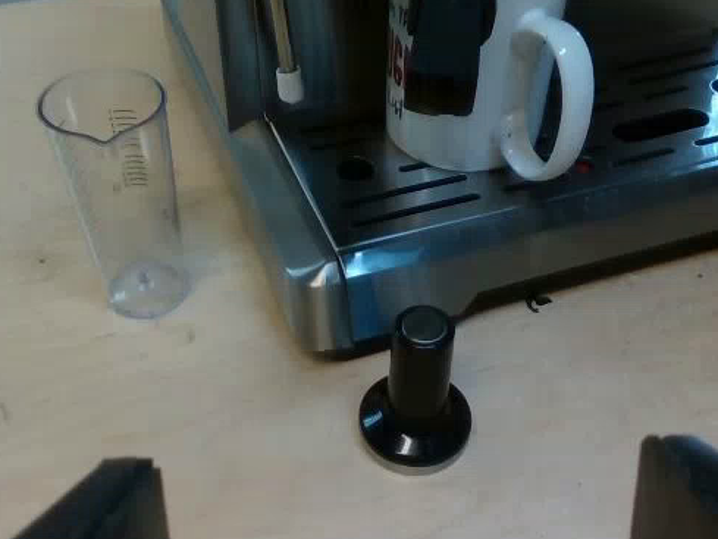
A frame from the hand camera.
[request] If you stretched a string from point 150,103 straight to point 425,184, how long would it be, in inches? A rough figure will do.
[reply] About 5 inches.
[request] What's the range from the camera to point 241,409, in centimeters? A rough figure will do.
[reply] Roughly 40 centimeters from the viewpoint.
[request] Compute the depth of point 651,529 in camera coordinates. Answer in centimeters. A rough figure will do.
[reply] The camera is 11 centimeters from point 651,529.
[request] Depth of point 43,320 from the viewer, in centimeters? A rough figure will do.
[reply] Around 44 centimeters.
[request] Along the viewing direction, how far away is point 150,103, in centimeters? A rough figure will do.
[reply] About 39 centimeters from the camera.
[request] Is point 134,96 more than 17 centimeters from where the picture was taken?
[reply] Yes.
